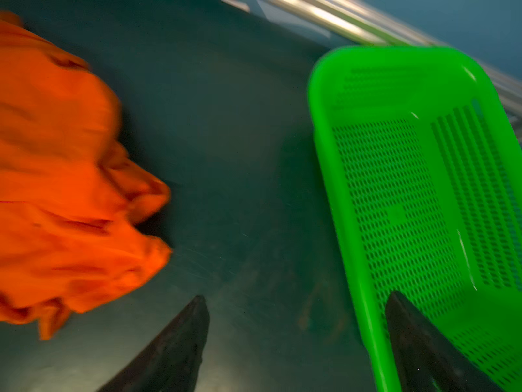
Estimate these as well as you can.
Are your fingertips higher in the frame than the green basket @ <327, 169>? No.
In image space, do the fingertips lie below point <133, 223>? Yes.
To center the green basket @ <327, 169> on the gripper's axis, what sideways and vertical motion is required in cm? Right by 3.8 cm, then up by 0.6 cm.
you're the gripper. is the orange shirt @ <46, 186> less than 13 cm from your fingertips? No.
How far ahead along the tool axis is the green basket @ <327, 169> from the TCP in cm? 13.4 cm.
